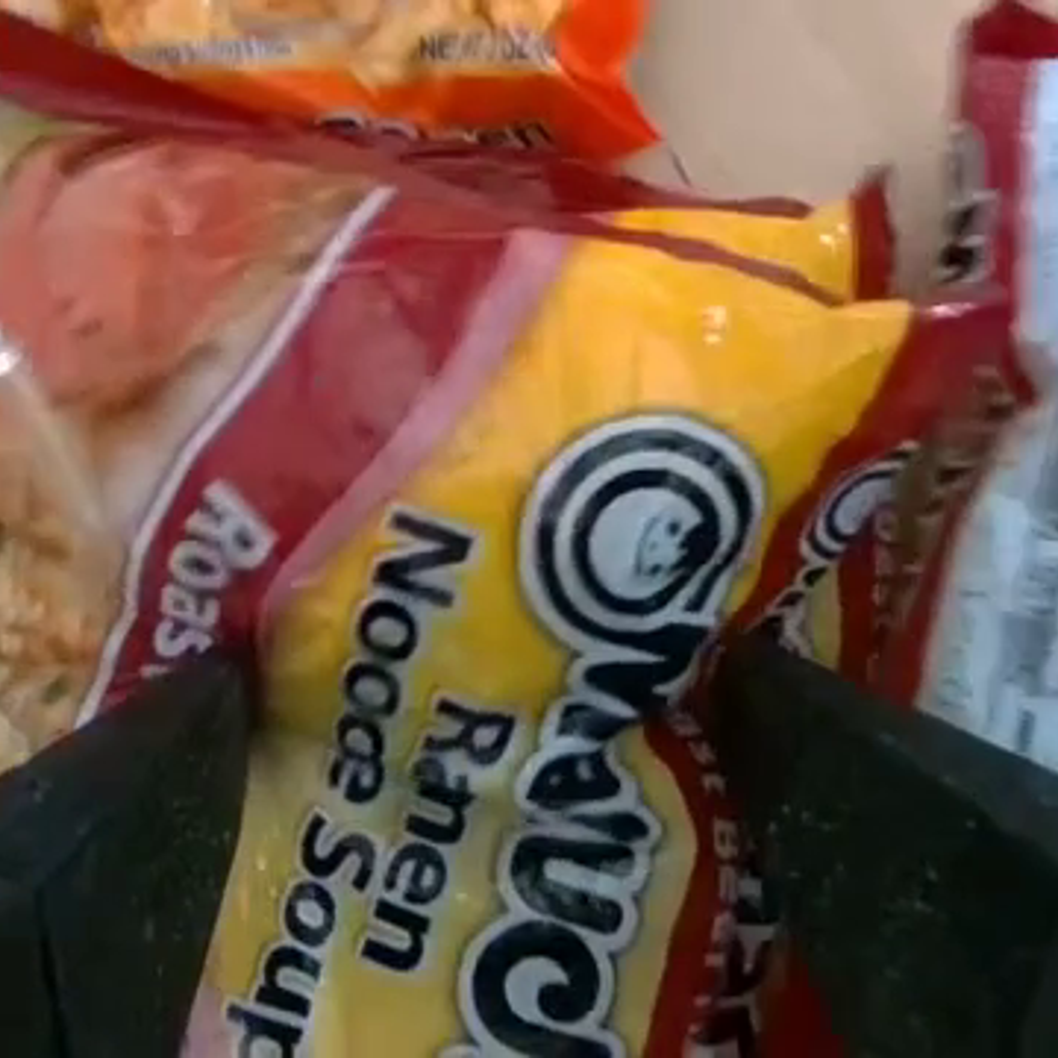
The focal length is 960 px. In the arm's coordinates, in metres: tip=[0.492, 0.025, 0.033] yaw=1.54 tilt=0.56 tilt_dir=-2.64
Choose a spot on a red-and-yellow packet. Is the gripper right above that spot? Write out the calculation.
Red-and-yellow packet: at (498, 589)
Where the gripper would land: (500, 695)
Offset right in the image ~ 0.004 m
Offset up in the image ~ 0.011 m
Image right, in the arm's axes = (cos(yaw), sin(yaw)) = (cos(1.54), sin(1.54)) = (0.031, 1.000)
Image up, in the arm's axes = (-sin(yaw), cos(yaw)) = (-1.000, 0.031)
Move = offset right * image right + offset up * image up = 0.004 * (0.031, 1.000) + 0.011 * (-1.000, 0.031) = (-0.011, 0.004) m
Target = tip + move = (0.492, 0.025) + (-0.011, 0.004) = (0.481, 0.029) m
Distance to move = sqrt((-0.011)**2 + 0.004**2) = 0.012 m
Lined up (within 0.02 m)? 0.012 < 0.02, so yes
